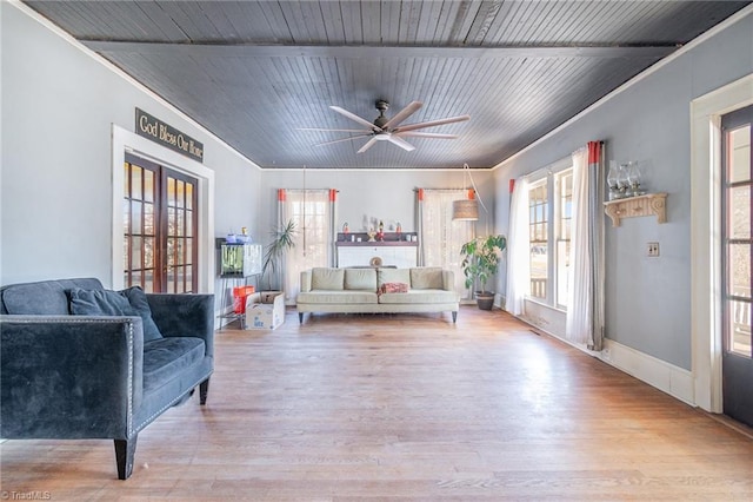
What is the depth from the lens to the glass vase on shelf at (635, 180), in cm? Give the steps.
Edges: (632, 161), (638, 195)
Actual span across the view ≈ 31.8 cm
Span in pixels = sqrt((638 - 632)^2 + (195 - 161)^2) = 35 px
Focal length ≈ 340 px
Depth = focal length * actual span / span in pixels = 340 * 31.8 / 35 = 308.9 cm
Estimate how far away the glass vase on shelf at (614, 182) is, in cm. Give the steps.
Edges: (611, 160), (614, 199)
Actual span across the view ≈ 38.5 cm
Span in pixels = sqrt((614 - 611)^2 + (199 - 160)^2) = 39 px
Depth = focal length * actual span / span in pixels = 340 * 38.5 / 39 = 335.6 cm
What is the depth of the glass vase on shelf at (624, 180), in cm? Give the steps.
Edges: (621, 164), (624, 197)
Actual span across the view ≈ 31.6 cm
Span in pixels = sqrt((624 - 621)^2 + (197 - 164)^2) = 33 px
Depth = focal length * actual span / span in pixels = 340 * 31.6 / 33 = 325.6 cm
